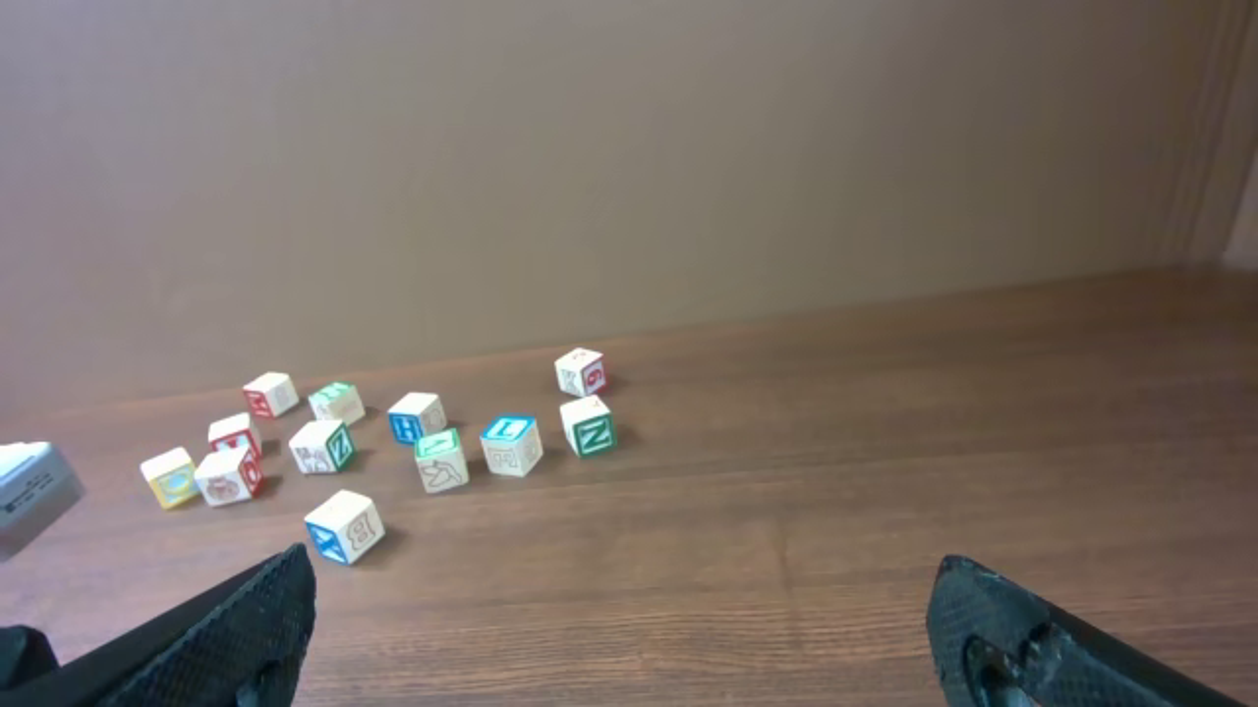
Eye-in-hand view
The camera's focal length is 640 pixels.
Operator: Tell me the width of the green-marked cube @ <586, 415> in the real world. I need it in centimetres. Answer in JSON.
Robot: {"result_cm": 3.5}
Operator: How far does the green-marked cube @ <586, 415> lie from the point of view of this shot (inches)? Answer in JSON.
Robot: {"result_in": 17.8}
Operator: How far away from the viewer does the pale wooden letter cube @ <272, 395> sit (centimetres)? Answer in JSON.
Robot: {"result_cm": 58.0}
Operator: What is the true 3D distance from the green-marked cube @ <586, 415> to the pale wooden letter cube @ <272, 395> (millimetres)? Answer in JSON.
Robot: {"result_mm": 323}
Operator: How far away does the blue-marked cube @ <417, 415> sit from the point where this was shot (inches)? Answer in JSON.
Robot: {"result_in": 19.4}
